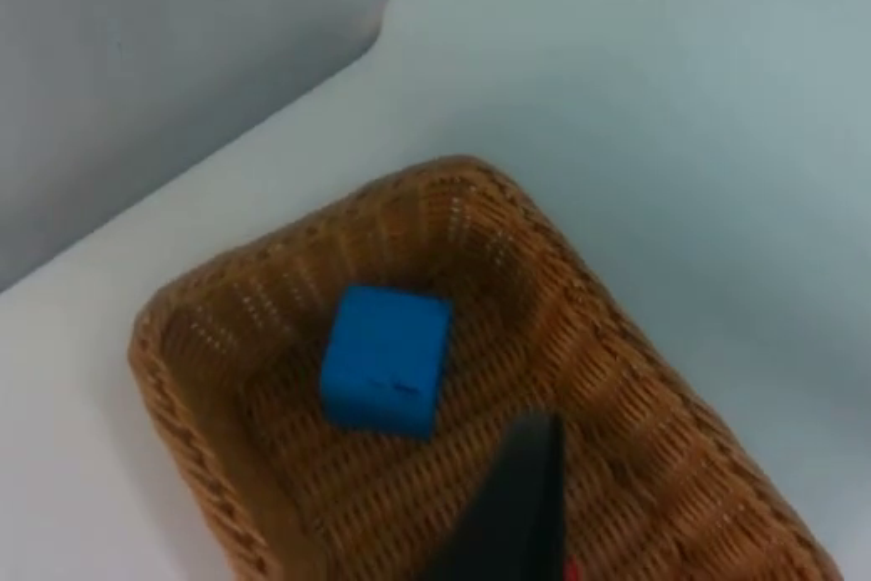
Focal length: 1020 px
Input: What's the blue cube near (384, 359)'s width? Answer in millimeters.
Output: 52
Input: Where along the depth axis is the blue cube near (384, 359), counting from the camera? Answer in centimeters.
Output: 45.2
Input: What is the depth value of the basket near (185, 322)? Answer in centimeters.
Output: 46.4
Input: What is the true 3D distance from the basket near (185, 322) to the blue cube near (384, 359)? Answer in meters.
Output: 0.093
